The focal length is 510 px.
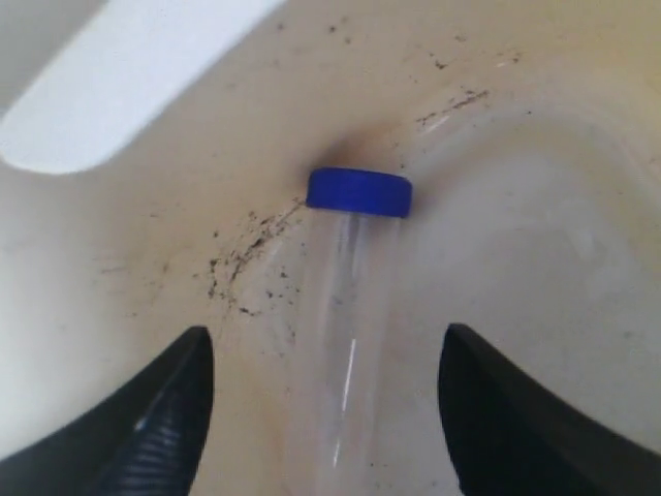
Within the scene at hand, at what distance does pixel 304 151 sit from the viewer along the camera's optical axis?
0.506ft

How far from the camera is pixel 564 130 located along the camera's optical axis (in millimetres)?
157

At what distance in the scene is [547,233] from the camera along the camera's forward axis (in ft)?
0.517

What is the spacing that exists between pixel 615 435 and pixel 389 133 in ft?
0.380

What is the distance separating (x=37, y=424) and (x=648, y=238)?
0.547 feet

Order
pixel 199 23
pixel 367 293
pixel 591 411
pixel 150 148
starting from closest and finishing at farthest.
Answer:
pixel 199 23 → pixel 150 148 → pixel 591 411 → pixel 367 293

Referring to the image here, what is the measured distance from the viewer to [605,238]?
0.152 meters

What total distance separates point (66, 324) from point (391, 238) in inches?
3.97

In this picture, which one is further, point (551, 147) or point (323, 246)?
point (323, 246)

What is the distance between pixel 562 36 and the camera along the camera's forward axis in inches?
5.46

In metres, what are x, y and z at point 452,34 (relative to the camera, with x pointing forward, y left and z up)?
(0.132, -0.032, 0.050)

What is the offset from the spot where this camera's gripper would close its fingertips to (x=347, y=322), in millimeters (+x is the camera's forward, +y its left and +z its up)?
(61, -7, -2)

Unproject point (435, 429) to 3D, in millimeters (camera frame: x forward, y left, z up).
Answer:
(168, -35, -67)

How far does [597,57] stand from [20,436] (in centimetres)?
17.4

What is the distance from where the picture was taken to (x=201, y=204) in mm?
149

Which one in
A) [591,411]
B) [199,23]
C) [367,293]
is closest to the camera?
[199,23]

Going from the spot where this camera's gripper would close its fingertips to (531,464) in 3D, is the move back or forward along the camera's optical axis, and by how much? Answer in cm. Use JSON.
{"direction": "back", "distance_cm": 4.7}

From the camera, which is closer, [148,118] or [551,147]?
[148,118]

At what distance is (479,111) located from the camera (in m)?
0.165

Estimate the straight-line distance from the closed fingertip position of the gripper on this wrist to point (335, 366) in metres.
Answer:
0.065

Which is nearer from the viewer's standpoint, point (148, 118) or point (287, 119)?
point (148, 118)

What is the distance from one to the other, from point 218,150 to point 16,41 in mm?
57

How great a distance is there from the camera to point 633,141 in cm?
14.9

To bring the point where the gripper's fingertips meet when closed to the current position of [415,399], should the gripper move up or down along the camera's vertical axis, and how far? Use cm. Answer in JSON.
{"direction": "down", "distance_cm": 2.6}

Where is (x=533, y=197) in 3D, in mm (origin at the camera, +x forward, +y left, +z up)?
(159, -64, 9)

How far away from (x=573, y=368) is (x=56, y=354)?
5.64 inches

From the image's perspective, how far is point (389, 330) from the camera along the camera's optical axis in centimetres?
17.5
